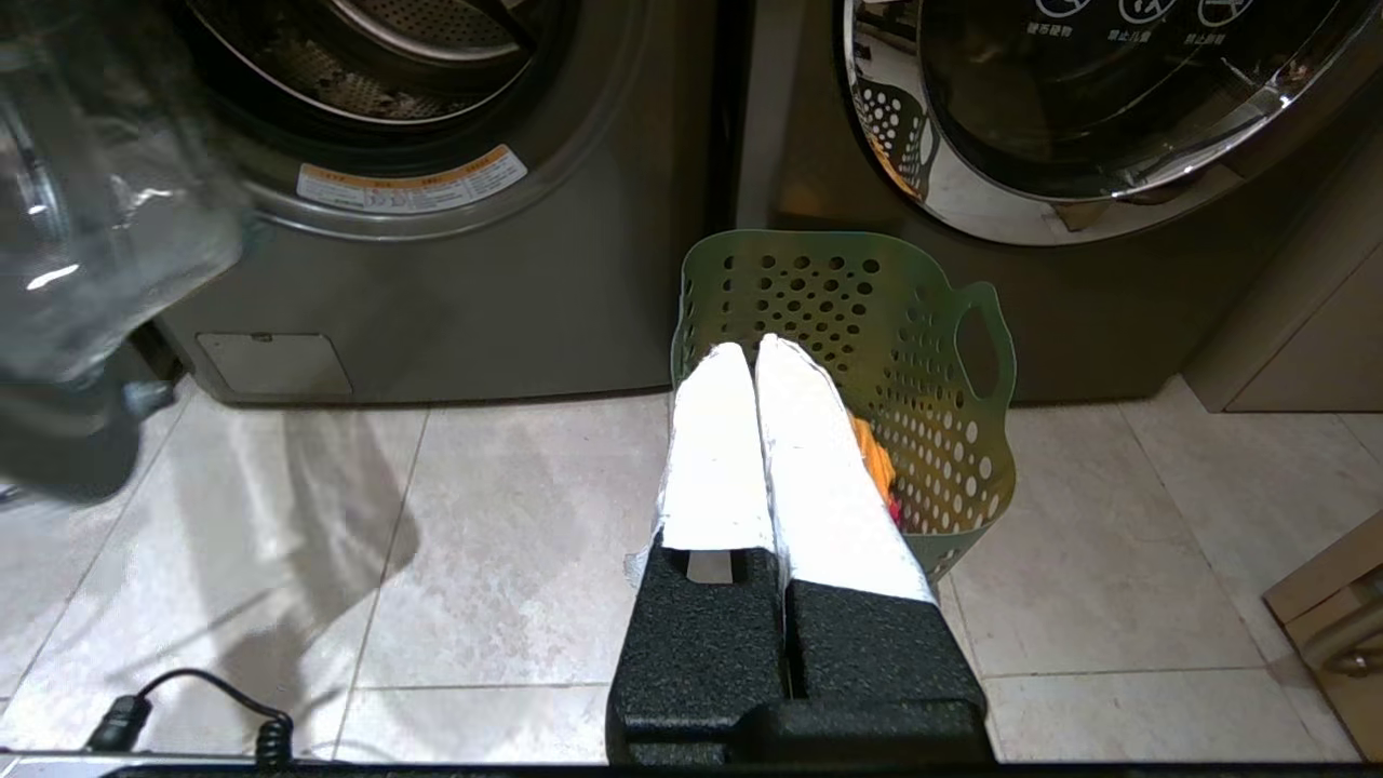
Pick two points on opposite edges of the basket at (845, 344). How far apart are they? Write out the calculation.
Real span ≈ 39.4 cm
Opposite edges: (705, 238), (1013, 471)
Span in the image = √((1013 - 705)² + (471 - 238)²) = 386 px
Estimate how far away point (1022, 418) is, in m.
1.033
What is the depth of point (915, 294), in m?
0.787
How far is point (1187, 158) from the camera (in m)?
0.733
